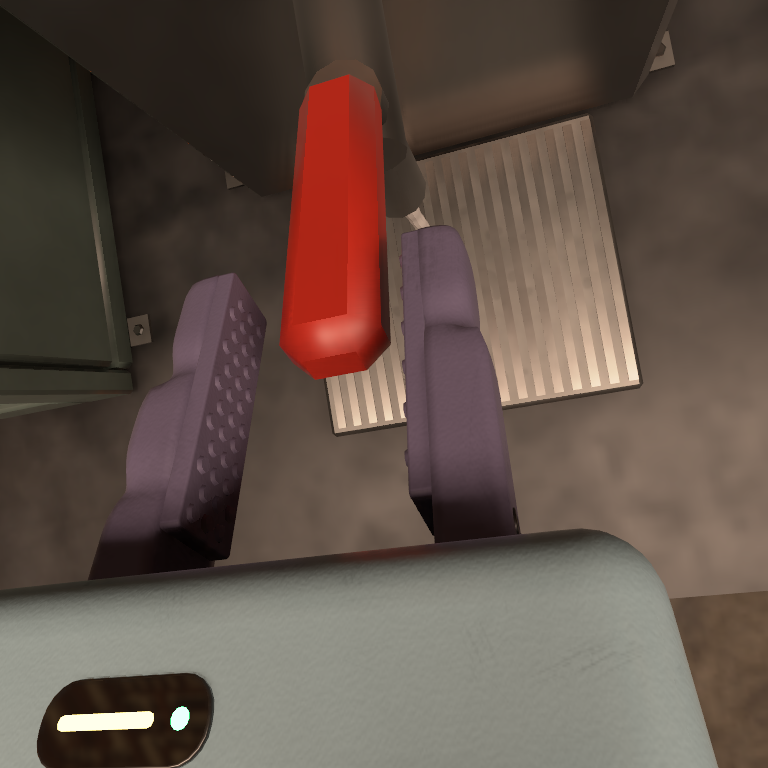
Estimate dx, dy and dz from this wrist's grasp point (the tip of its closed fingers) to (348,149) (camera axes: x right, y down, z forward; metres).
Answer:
(-0.012, -0.027, 0.009)

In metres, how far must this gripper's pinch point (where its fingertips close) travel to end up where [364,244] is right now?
0.010

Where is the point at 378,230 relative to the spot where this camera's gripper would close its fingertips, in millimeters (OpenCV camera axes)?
(-6, -7, 1)

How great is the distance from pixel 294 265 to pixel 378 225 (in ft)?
0.064

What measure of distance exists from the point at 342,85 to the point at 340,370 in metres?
0.076

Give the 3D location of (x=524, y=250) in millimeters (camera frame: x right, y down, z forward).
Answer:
(97, -92, 399)

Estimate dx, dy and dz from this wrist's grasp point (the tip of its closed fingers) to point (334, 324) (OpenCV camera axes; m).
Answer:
(-0.013, 0.014, -0.014)

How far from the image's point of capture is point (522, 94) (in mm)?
363

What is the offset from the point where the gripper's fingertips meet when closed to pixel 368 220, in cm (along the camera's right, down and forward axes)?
(-0.8, -0.9, 0.0)

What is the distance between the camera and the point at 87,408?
1.652 ft

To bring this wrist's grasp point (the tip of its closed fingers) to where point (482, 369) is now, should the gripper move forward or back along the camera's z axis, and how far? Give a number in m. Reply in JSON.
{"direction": "back", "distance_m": 0.031}

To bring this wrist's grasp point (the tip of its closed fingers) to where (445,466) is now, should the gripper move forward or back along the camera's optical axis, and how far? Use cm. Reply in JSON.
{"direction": "back", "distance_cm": 3.9}

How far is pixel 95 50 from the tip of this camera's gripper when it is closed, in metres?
0.235

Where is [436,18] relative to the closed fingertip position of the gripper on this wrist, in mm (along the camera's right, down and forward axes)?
(21, -152, 162)

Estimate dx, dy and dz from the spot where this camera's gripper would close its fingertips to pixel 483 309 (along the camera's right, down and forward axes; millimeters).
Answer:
(65, -28, 288)

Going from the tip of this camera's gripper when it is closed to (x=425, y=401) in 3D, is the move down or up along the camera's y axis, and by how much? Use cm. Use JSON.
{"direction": "down", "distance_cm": 2.7}

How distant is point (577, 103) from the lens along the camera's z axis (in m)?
0.387

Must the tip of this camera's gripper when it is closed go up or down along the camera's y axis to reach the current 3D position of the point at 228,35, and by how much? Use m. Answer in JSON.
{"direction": "up", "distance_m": 0.136}

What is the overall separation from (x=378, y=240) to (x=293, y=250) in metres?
0.017

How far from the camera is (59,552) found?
50.9 cm
